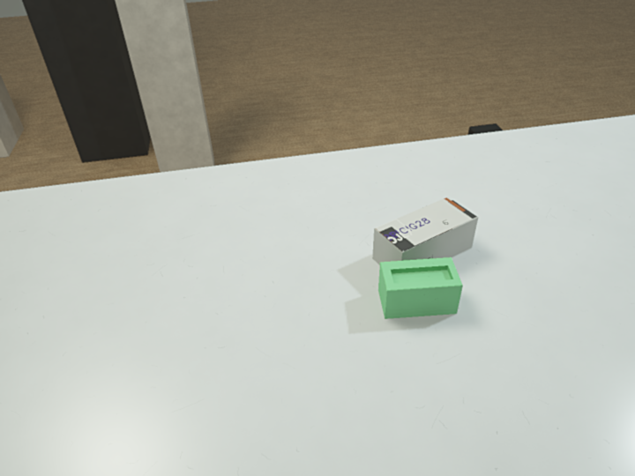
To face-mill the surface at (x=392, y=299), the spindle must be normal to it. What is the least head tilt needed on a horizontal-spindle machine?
0 deg
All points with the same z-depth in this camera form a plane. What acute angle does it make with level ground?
51 deg
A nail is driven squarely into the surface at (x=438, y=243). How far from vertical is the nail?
90 deg
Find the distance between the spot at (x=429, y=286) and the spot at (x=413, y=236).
6.2 centimetres
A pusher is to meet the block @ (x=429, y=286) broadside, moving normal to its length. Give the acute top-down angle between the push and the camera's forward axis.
4 deg
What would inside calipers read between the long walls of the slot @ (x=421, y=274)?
1.8 centimetres
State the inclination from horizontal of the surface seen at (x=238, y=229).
0 deg
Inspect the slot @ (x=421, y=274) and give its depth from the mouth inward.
0.6 centimetres
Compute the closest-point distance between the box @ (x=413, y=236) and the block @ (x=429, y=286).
0.6 centimetres
